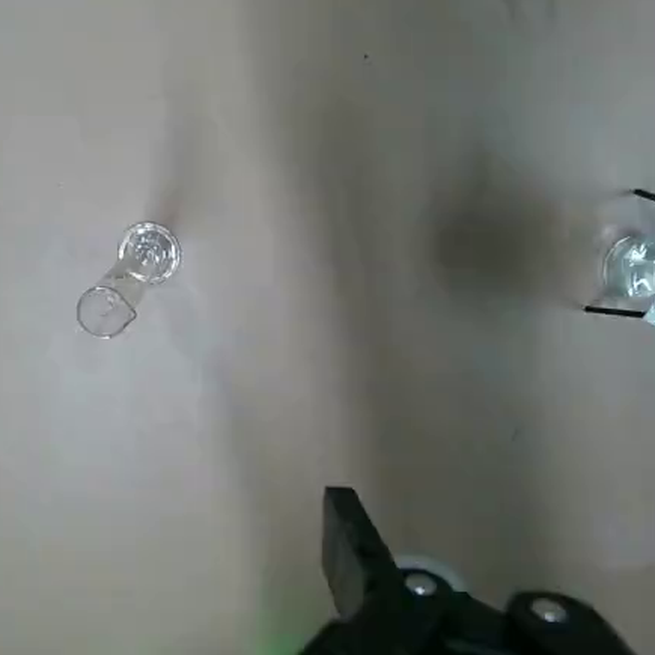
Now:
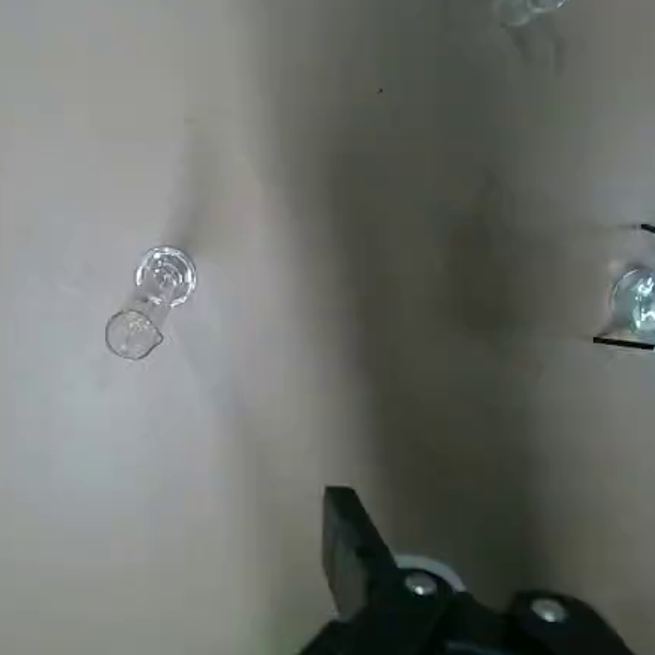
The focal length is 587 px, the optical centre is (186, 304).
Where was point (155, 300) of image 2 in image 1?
[137, 276]
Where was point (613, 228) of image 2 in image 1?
[605, 194]
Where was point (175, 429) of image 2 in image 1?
[162, 409]
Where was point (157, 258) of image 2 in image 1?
[140, 234]
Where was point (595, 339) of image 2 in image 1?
[587, 308]
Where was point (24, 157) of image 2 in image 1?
[0, 133]
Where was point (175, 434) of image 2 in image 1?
[162, 414]
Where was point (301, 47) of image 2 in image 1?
[283, 12]
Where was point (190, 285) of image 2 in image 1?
[174, 261]
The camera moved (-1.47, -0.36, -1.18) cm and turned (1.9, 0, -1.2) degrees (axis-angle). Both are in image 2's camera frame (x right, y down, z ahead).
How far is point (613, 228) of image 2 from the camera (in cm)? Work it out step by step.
In image 1: (605, 194)
Lens distortion: small
With the camera's turn undone = (605, 194) rotated by (-1.9, 0, 1.2) degrees = (605, 223)
Parallax in x = 605 - 613 = -8 px, too small to triangulate
Depth by eye ≈ 54.8 cm
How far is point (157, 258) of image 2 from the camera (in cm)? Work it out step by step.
In image 1: (140, 234)
Lens distortion: small
With the camera's turn undone = (140, 234) rotated by (-1.9, 0, 1.2) degrees = (141, 253)
Parallax in x = 141 - 157 = -16 px
Pixels from centre = 141 - 186 = -45 px
Depth = (focal length * move right - pixels from centre * move ahead) / parallax = (587 * (-1.47) - (-45) * (-1.18)) / (-16) = (-862.89 - 53.1) / (-16) = -915.99 / (-16) = 57.2 cm
